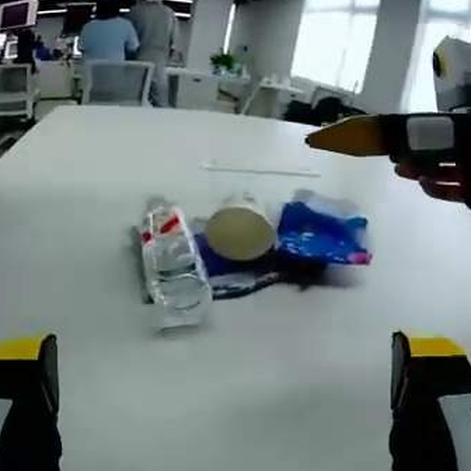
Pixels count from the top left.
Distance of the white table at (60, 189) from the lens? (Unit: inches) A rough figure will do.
Looks like 17 inches.
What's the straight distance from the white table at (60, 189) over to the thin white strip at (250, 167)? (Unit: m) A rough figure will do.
Somewhere around 0.39 meters.
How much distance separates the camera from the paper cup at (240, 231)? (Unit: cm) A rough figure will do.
32 centimeters or so.
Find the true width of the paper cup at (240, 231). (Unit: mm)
Probably around 73 millimeters.
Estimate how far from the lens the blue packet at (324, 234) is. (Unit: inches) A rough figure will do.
Depth: 14 inches.
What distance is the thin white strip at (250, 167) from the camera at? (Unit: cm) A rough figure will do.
Approximately 65 centimeters.
